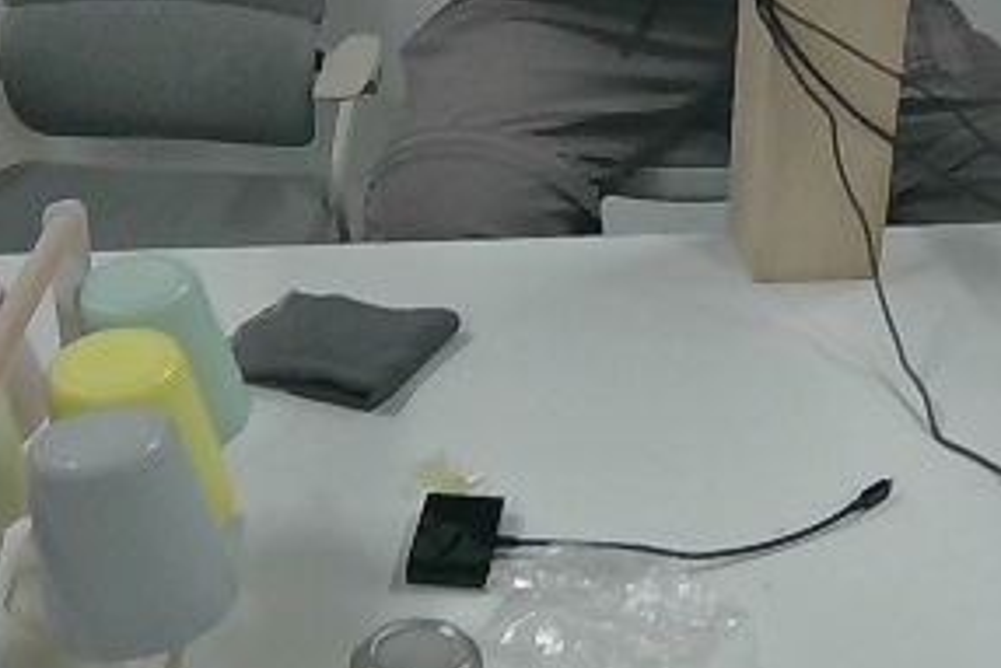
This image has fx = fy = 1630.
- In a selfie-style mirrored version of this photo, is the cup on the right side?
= yes
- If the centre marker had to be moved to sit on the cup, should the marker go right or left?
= left
